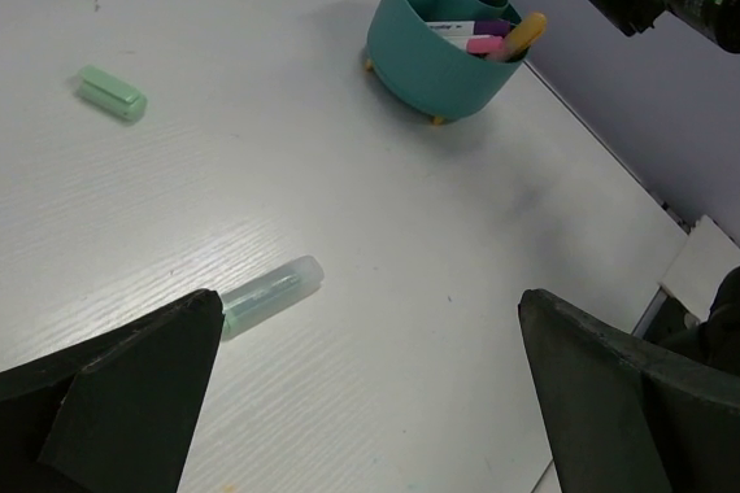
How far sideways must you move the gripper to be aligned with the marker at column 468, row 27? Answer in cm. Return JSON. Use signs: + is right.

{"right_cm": 7.6}

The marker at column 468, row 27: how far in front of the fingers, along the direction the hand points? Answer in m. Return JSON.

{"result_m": 0.346}

